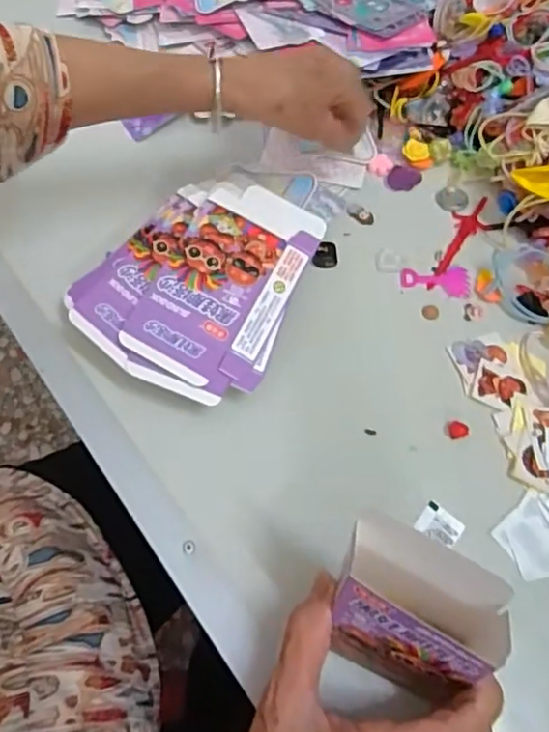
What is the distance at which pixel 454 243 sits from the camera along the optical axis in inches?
18.67

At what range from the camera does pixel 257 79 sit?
347mm

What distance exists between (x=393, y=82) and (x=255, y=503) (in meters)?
0.37

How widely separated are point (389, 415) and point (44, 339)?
24.7 cm

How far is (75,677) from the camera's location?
370 mm

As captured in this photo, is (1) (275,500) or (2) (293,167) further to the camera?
(2) (293,167)

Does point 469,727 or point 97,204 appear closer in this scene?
point 469,727

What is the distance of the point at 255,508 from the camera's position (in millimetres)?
394

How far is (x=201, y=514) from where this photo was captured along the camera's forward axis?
39.0cm

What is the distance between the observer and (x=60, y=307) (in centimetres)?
44.0

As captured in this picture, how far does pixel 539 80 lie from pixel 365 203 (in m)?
0.17

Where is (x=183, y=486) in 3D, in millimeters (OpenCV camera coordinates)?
(-59, 72, 395)

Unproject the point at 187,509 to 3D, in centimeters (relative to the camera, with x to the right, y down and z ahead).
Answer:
(-5.5, 8.4, 39.0)

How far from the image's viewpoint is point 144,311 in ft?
1.28

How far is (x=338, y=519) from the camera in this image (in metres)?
0.39

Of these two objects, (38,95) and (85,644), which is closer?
(38,95)

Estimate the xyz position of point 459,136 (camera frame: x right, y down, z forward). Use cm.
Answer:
(15.7, -19.7, 49.8)

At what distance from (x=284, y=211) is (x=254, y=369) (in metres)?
0.12

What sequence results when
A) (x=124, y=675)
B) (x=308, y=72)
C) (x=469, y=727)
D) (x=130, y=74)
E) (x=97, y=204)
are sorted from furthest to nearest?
(x=97, y=204)
(x=124, y=675)
(x=308, y=72)
(x=130, y=74)
(x=469, y=727)

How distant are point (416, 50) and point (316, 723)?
18.65 inches

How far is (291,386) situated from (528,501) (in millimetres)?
158

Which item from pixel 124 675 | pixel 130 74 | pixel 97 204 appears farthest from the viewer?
pixel 97 204

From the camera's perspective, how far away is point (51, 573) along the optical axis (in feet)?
1.28
